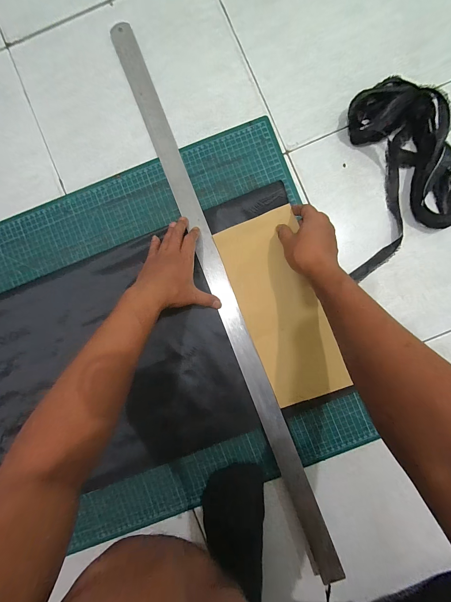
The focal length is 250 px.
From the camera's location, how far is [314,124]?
44.6 centimetres

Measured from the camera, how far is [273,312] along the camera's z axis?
41.8 cm

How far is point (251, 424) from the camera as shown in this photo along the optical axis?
425mm

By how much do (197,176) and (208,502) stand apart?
57.0 centimetres

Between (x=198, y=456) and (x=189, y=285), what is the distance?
303mm

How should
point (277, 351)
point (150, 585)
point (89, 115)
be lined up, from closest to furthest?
point (150, 585) → point (277, 351) → point (89, 115)

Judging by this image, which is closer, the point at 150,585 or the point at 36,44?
the point at 150,585

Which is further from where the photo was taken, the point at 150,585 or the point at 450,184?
the point at 450,184

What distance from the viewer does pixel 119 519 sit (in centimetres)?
43.8

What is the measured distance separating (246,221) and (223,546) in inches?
21.45

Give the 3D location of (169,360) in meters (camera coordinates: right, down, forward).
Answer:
(-0.097, 0.103, 0.433)

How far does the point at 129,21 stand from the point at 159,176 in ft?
0.952

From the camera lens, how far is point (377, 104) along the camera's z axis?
42.6 centimetres

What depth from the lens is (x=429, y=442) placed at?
198mm

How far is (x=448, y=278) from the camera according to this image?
17.06 inches

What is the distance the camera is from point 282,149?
0.449m

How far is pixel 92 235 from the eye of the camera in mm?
458

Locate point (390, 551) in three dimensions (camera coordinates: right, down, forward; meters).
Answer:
(0.282, 0.428, 0.427)

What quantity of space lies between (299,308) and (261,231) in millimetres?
144

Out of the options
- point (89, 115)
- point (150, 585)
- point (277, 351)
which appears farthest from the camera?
point (89, 115)

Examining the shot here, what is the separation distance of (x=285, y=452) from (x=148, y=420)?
0.240 metres

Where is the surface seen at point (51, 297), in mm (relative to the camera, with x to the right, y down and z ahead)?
(-307, -7, 442)

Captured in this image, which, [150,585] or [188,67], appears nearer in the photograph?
[150,585]
